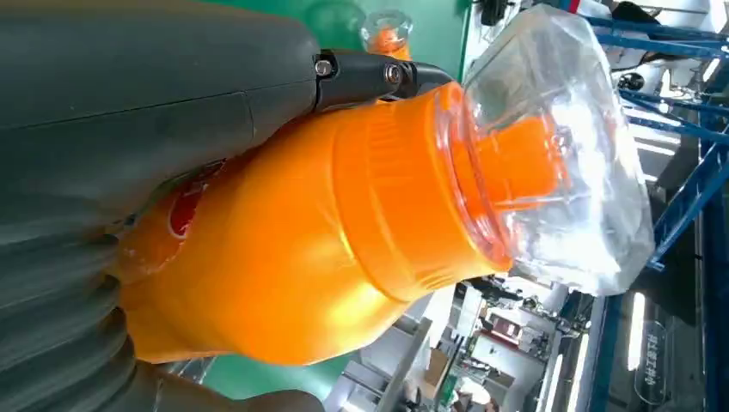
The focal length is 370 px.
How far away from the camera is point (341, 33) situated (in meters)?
0.392

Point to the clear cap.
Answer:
[550, 146]
